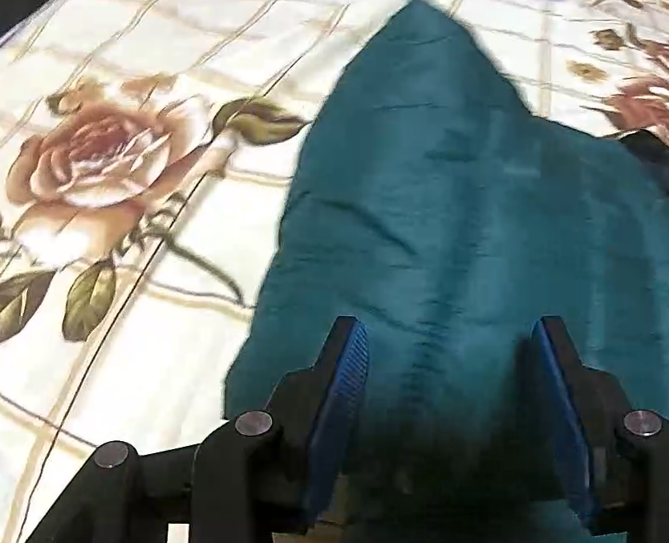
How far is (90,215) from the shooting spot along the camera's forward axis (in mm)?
293

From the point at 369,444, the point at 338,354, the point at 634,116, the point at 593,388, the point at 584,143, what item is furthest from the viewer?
the point at 634,116

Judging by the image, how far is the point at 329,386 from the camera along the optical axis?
0.096m

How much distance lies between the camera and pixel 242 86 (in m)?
0.366

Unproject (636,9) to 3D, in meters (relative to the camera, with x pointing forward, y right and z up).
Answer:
(0.622, 0.489, 0.435)

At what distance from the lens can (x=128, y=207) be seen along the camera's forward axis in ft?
0.974

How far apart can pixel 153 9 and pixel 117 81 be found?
0.119 m

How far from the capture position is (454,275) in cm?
13.7

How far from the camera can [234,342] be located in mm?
244

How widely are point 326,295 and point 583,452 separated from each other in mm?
86

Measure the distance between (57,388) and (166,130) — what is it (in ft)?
0.659

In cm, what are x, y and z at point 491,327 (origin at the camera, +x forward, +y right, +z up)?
(13.0, 4.2, -1.6)

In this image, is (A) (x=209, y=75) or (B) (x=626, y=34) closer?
(A) (x=209, y=75)

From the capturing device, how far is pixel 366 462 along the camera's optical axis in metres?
0.126

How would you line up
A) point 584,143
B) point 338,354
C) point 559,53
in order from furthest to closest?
point 559,53
point 584,143
point 338,354

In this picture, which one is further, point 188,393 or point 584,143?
point 584,143

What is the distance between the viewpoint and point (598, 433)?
2.88 inches

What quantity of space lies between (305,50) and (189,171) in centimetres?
15.9

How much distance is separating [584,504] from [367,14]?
18.10 inches

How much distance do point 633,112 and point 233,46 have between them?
14.59 inches

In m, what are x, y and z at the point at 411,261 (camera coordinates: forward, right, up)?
(0.140, 0.022, 0.003)

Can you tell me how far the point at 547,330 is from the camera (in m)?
0.107

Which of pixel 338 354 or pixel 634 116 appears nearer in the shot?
pixel 338 354
